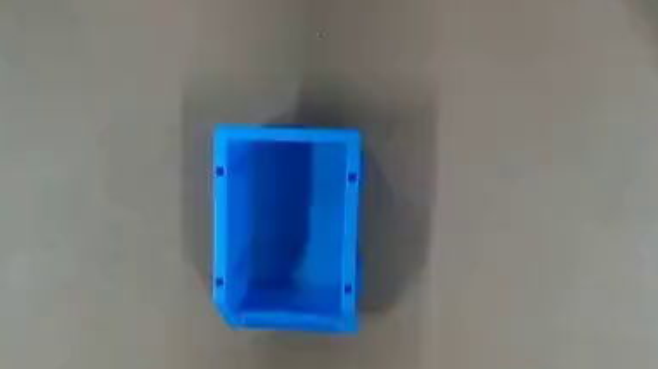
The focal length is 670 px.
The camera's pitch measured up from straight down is 12°.
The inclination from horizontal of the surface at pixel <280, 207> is 0°.
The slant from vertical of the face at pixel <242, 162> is 11°.
